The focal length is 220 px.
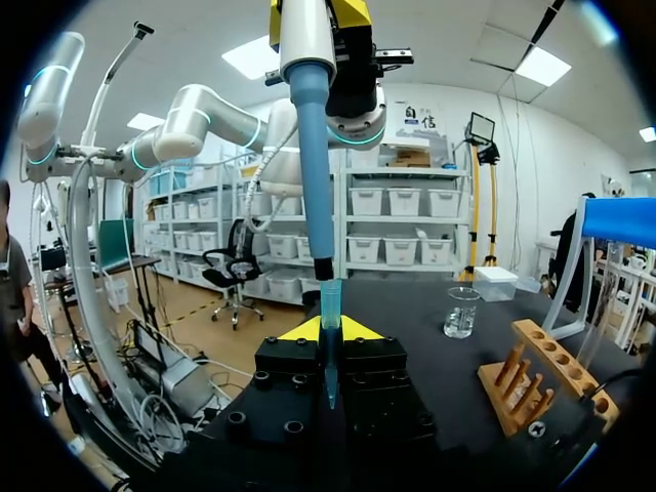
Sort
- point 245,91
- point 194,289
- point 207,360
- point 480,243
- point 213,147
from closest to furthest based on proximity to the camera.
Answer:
point 207,360
point 480,243
point 245,91
point 194,289
point 213,147

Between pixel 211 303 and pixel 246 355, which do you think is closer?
pixel 246 355

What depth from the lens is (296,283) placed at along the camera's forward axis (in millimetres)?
2086

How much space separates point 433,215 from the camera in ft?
5.579

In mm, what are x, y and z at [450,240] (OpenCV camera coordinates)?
(986, 7, 1617)

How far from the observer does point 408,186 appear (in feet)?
6.921

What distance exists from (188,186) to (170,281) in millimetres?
1519

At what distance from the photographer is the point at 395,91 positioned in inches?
81.36

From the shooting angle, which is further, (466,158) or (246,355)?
(466,158)

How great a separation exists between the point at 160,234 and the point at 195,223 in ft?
2.543

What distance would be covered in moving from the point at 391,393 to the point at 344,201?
6.037ft

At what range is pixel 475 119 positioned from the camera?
4.038ft

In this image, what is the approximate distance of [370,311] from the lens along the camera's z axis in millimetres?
472

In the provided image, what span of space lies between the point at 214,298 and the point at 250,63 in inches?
105.97

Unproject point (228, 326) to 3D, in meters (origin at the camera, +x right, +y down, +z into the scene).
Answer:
(-0.938, 0.783, 1.673)

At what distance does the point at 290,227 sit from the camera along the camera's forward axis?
2460 mm

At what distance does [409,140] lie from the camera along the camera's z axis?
1.720m

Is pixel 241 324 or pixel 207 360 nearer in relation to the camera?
pixel 207 360

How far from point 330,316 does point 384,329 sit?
1.067ft

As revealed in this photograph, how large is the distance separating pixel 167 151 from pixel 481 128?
77.38 inches

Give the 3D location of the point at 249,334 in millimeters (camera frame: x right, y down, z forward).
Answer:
(-688, 791, 1582)

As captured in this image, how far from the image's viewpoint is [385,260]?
187.4cm

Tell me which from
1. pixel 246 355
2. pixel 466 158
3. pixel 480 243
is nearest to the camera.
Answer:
pixel 246 355
